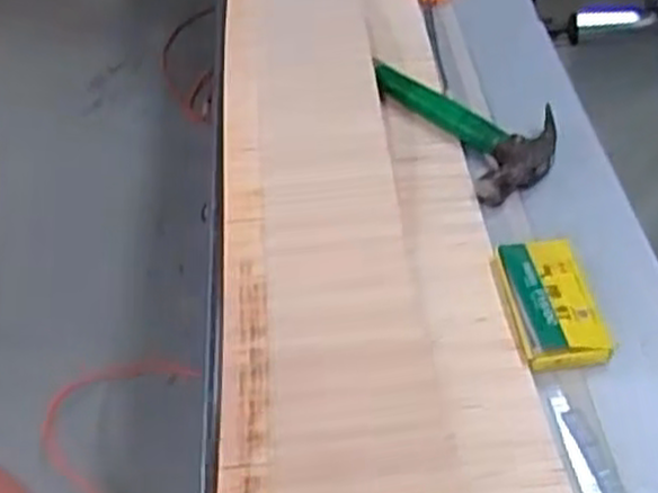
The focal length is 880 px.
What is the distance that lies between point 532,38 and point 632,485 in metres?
0.620

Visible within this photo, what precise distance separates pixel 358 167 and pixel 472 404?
0.942 feet

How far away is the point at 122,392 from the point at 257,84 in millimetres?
1016

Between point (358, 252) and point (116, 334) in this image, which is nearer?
point (358, 252)

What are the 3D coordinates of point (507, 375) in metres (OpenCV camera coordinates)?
(0.134, 0.097, 0.657)

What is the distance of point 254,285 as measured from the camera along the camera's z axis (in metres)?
0.744

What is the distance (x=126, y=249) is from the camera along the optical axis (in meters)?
2.332

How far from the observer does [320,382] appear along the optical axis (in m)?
0.654

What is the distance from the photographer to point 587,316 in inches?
26.84

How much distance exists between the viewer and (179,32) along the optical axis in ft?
8.305

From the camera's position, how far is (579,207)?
81.6 cm

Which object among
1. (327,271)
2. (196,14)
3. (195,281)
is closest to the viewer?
(327,271)

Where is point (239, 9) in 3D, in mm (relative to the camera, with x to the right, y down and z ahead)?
(-105, -279, 1048)

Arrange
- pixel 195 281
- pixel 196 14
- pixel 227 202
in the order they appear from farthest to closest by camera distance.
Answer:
1. pixel 196 14
2. pixel 195 281
3. pixel 227 202

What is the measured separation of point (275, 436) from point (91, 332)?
5.996 feet

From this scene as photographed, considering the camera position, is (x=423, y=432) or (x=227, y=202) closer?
(x=423, y=432)

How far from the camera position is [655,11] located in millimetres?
1128

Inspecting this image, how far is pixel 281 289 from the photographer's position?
0.734 metres

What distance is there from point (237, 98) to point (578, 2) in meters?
0.532

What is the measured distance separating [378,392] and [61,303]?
1.875 metres

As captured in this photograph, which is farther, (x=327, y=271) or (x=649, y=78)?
(x=649, y=78)

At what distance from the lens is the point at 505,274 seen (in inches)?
28.59

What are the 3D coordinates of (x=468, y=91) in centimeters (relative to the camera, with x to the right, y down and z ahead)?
(16.8, -18.7, 106.0)
